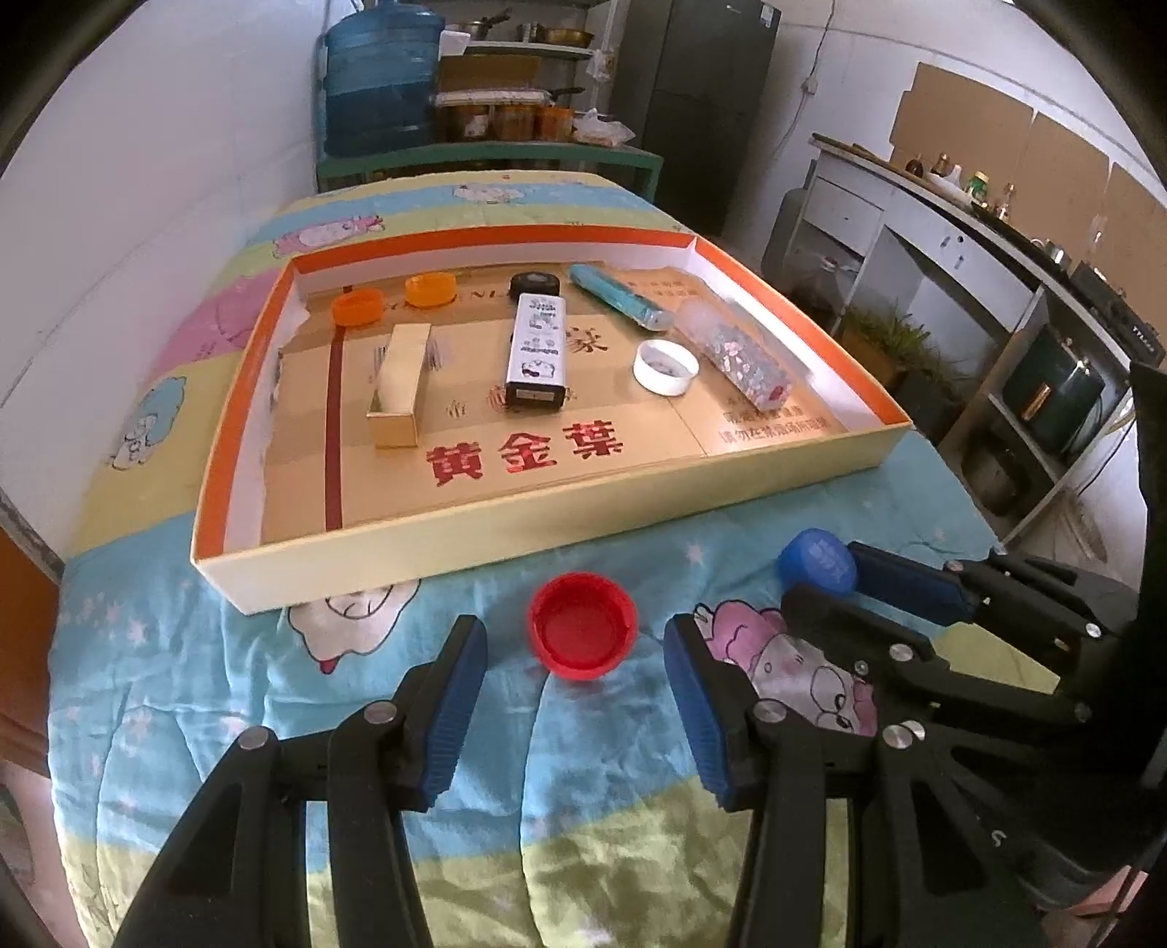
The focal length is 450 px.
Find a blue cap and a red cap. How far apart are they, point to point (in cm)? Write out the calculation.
Blue cap: pixel (816, 558), depth ≈ 13.7 cm
Red cap: pixel (581, 620), depth ≈ 12.9 cm
Difference across the image ≈ 8.2 cm
Depth difference = 13.7 - 12.9 = 0.8 cm
Distance = √(difference across the image² + depth difference²) = √(8.2² + 0.8²) = 8.2 cm
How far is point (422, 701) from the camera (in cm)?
8.0
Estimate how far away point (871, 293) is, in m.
1.041
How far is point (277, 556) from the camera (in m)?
0.097
